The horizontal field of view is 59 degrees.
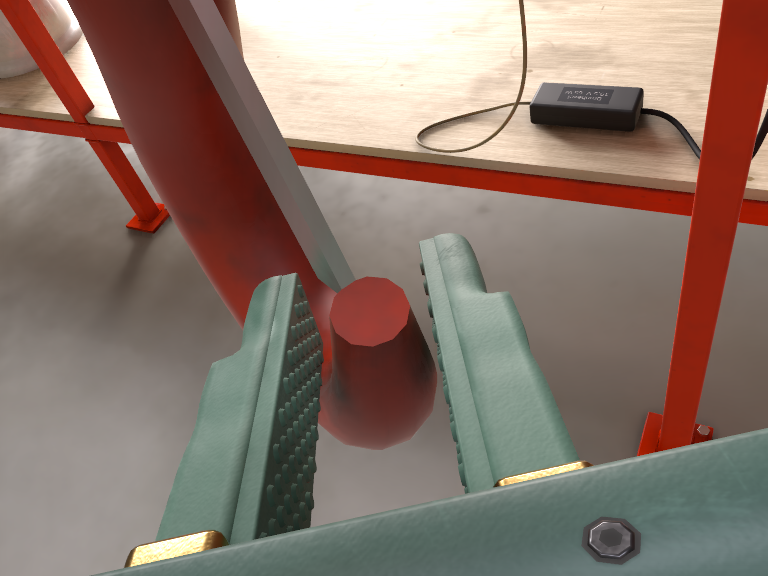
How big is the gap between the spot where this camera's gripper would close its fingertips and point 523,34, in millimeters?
585

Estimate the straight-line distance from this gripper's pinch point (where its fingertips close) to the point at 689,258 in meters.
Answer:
0.467

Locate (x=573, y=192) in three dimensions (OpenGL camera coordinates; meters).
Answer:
(0.222, 0.112, -0.799)

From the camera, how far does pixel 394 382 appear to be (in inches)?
4.87

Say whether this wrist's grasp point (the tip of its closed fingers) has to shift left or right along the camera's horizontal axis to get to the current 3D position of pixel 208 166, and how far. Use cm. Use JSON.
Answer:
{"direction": "left", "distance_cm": 4.0}

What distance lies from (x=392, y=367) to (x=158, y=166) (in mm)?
86

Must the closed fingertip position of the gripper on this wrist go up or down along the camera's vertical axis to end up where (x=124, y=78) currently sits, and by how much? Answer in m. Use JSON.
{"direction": "up", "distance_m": 0.041}

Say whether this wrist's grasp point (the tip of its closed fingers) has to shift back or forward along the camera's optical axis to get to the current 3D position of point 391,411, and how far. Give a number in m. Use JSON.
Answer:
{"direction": "back", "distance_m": 0.022}

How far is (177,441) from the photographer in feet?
3.143

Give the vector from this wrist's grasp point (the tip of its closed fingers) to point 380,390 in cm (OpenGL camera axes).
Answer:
(0.3, -1.7, 2.8)

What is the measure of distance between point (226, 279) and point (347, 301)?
8.2 cm

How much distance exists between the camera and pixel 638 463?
63 mm

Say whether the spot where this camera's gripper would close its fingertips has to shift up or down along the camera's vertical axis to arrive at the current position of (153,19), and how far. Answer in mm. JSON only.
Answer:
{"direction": "up", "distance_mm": 46}

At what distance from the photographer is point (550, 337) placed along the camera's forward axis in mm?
933

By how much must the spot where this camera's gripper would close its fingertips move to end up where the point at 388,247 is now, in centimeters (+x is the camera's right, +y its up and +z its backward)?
(1.1, 6.8, -97.0)

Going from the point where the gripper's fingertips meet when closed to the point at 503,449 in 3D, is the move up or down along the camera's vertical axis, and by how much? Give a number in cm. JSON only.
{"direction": "down", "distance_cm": 1.9}

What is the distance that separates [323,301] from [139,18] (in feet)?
0.299

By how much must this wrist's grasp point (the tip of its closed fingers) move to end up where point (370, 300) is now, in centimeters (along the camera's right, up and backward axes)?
(0.1, -0.1, 3.4)

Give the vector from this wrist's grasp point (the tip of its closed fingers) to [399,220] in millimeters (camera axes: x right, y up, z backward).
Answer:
(30, 116, -1008)

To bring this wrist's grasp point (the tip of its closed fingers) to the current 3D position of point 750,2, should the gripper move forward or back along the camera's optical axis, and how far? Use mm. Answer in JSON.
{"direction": "forward", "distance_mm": 234}
